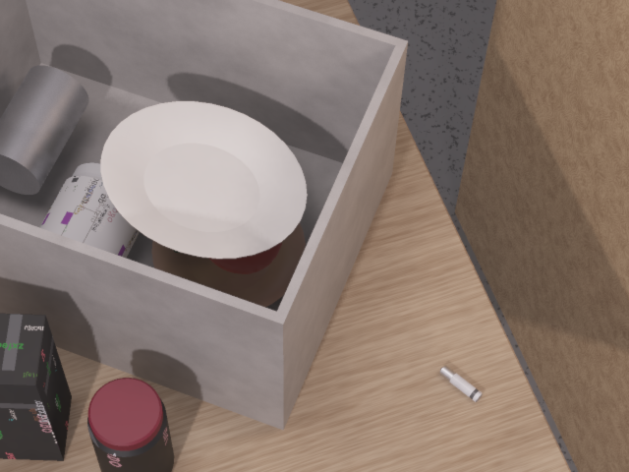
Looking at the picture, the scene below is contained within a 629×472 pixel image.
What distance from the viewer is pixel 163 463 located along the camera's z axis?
4.153 ft

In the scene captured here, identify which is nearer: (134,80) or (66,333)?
(66,333)

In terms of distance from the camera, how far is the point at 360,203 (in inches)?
52.21

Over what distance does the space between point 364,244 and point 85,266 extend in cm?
33.9

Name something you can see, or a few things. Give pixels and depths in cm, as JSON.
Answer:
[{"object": "mug", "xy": [38, 127], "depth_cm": 137.5}, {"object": "jar", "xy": [130, 428], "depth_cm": 120.3}]

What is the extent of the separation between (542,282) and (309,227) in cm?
67.5

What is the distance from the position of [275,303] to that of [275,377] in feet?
0.552

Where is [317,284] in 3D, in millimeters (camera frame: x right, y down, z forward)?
(3, 42, 1245)

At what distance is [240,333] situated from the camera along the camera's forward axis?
118.8 cm

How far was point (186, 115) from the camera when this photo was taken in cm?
134.7

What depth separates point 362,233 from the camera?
1406 mm

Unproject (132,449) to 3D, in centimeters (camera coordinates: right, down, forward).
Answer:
(-15.2, 17.8, 120.7)

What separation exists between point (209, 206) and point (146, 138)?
9.0 cm

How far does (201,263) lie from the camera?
4.627 feet

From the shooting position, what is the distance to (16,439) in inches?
49.99

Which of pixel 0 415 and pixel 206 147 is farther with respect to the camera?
pixel 206 147

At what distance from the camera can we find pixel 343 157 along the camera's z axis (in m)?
1.466
